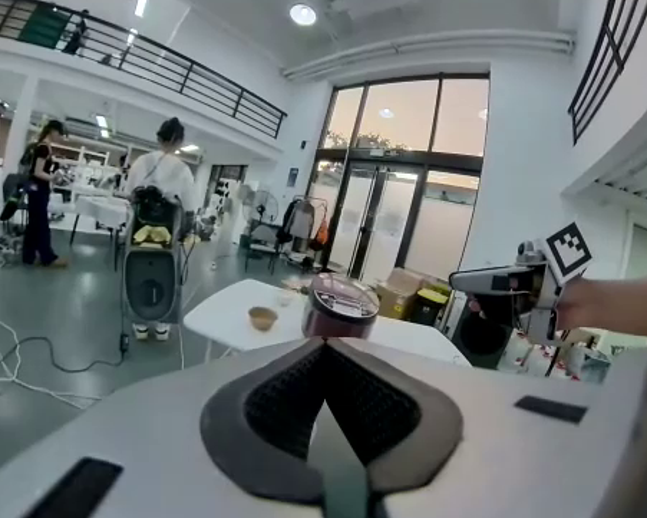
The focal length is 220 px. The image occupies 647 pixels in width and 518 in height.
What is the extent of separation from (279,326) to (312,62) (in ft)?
19.165

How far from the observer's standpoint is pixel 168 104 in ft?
9.513

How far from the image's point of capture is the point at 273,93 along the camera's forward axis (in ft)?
15.202

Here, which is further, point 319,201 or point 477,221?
point 319,201

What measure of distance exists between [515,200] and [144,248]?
409.4 cm

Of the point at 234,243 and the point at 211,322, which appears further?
the point at 234,243

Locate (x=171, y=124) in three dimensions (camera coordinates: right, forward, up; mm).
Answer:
(-1076, 1156, 918)

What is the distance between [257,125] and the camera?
15.268 feet

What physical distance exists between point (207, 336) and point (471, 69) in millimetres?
5248

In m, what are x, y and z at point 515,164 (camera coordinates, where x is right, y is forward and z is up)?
(2.806, 2.342, 1.295)

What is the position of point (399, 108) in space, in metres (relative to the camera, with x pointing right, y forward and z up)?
(1.565, 3.641, 3.030)

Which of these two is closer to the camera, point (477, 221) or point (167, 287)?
point (167, 287)

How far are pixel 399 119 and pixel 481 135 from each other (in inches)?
62.97

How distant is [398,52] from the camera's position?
303.9cm

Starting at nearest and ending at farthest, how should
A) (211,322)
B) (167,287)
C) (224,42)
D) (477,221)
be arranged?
(211,322) < (167,287) < (477,221) < (224,42)

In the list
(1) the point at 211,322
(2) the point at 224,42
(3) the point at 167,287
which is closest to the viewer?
(1) the point at 211,322

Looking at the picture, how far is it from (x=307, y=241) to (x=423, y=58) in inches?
177.40

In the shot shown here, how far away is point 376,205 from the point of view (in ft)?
12.967

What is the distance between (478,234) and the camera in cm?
273.8

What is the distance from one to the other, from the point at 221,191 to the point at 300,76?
15.798 feet

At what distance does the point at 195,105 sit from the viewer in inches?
127.96

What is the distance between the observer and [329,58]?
12.088 ft

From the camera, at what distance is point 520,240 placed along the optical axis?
2369 mm
